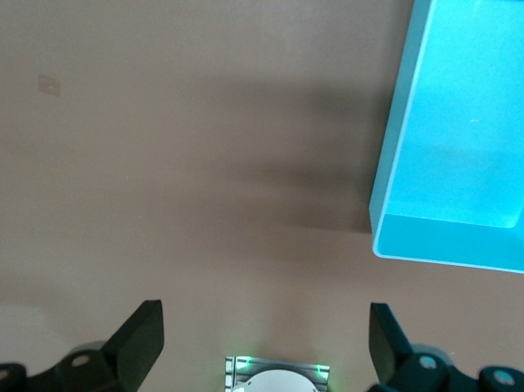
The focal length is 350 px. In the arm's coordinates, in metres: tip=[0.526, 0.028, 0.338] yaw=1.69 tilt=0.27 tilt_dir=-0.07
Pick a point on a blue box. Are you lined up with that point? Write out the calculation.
Blue box: at (477, 189)
Where the gripper would land: (294, 135)
Gap right in the picture ≈ 0.260 m
Gap up in the picture ≈ -0.077 m
Picture right, in the arm's axes = (cos(yaw), sin(yaw)) = (cos(1.69), sin(1.69)) = (-0.119, 0.993)
Picture up, in the arm's axes = (-sin(yaw), cos(yaw)) = (-0.993, -0.119)
Move = gap right × picture right + gap up × picture up = 0.260 × (-0.119, 0.993) + (-0.077) × (-0.993, -0.119) = (0.046, 0.267) m
Goal = tip + move = (0.526, 0.028) + (0.046, 0.267) = (0.572, 0.295) m
Length of the move = √(0.046² + 0.267²) = 0.271 m
Lined up (within 0.02 m)? 0.271 ≥ 0.02, so no
